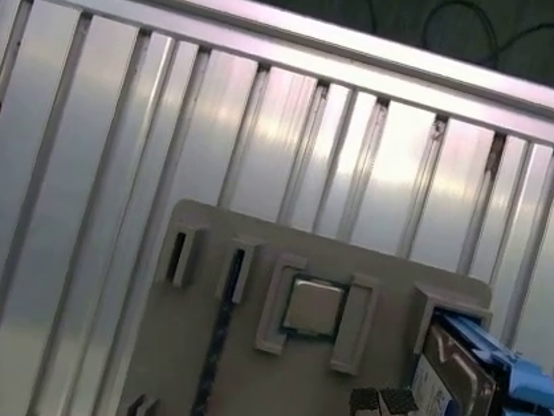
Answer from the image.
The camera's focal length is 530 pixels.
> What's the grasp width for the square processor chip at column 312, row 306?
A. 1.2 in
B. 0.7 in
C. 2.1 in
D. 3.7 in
A.
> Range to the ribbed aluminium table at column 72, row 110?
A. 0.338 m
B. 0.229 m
A.
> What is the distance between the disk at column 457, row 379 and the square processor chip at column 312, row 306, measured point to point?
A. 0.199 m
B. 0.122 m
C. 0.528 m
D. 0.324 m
B.
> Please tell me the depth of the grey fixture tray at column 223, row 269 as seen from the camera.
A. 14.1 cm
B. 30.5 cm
B.
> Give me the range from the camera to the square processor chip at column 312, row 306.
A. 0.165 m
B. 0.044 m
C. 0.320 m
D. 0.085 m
C.
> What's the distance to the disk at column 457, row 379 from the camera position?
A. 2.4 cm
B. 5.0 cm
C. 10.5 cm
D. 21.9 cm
D.
